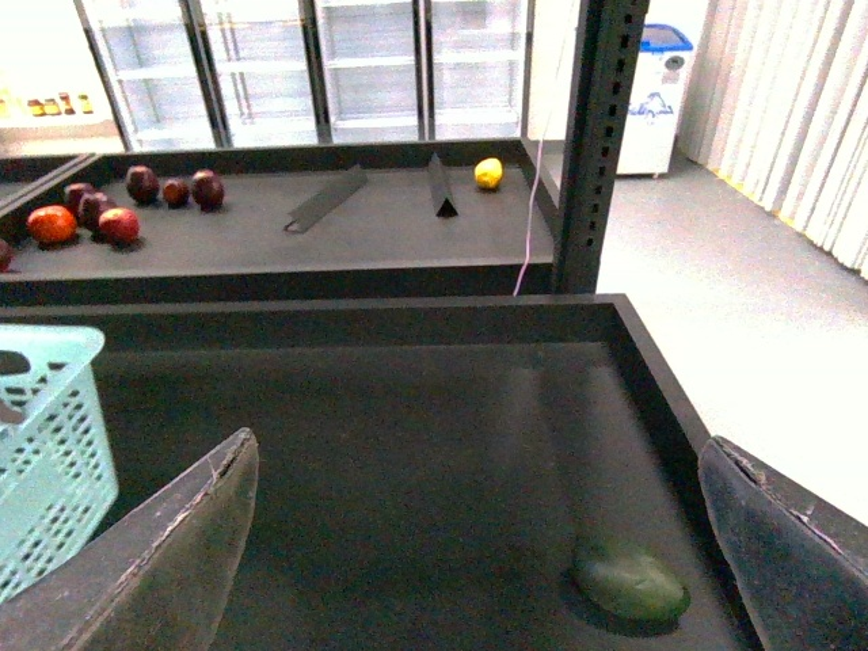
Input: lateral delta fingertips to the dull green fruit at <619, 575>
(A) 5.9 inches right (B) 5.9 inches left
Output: A
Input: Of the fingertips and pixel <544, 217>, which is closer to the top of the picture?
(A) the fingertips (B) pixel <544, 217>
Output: B
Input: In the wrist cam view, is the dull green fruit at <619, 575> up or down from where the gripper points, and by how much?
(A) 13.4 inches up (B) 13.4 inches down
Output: B
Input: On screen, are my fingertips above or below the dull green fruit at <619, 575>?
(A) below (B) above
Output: B
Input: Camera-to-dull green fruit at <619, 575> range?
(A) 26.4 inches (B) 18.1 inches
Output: B
